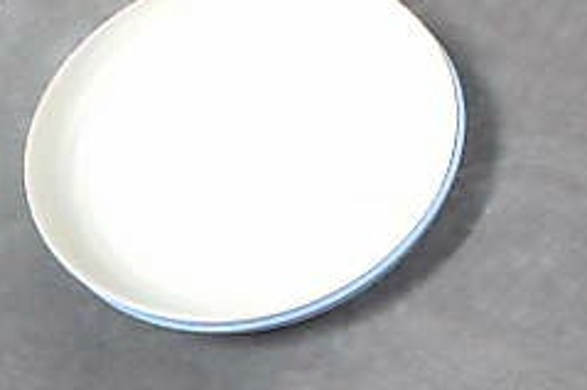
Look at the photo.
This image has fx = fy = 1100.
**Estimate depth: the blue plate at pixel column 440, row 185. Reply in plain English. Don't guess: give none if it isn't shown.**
Measured from the camera, the blue plate at pixel column 440, row 185 is 48.1 cm away.

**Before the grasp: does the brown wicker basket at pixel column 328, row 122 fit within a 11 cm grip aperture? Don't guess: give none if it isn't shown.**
none

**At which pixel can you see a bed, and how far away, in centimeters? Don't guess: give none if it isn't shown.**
none

